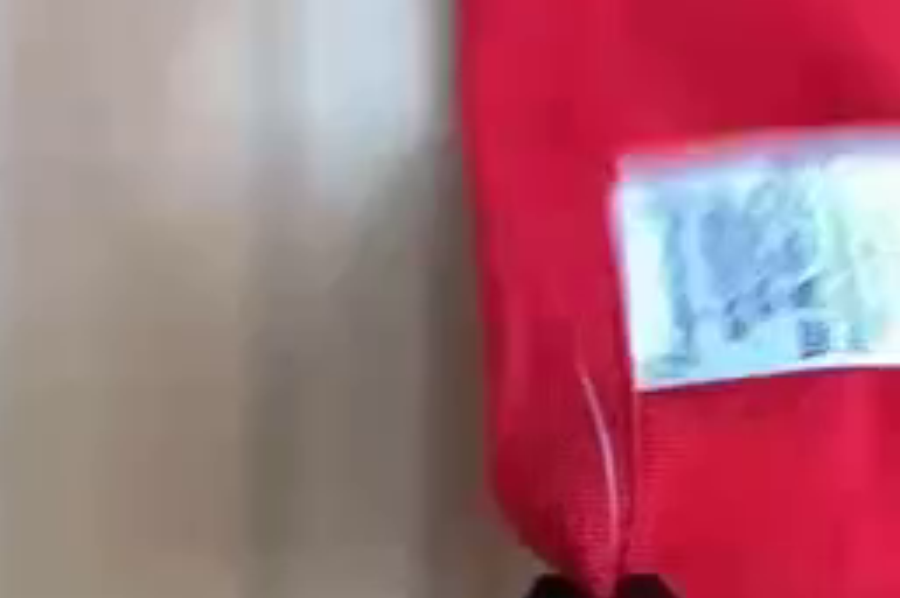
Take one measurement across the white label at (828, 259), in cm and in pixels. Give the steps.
Actual size ≈ 2.5 cm
Endpoints: (824, 139), (832, 366)
Size in the image = √((832 - 824)² + (366 - 139)²) = 227 px
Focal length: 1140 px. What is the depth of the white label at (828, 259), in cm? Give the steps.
Depth = focal length × actual size / size in the image = 1140 × 2.5 / 227 = 12.6 cm
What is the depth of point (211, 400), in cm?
12.7
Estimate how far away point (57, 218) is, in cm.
12.2
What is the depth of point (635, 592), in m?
0.10
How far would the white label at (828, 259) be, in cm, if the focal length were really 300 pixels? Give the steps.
Depth = focal length × actual size / size in the image = 300 × 2.5 / 227 = 3.3 cm
